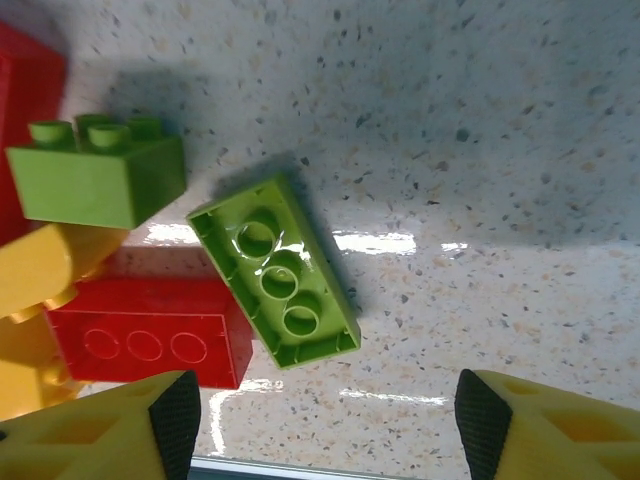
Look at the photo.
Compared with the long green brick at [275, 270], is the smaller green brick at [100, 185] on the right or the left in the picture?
Left.
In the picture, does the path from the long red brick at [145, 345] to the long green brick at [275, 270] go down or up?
Up.
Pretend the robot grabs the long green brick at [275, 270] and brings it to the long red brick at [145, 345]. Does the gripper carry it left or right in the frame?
Left.
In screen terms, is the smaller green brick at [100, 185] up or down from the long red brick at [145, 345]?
Up.
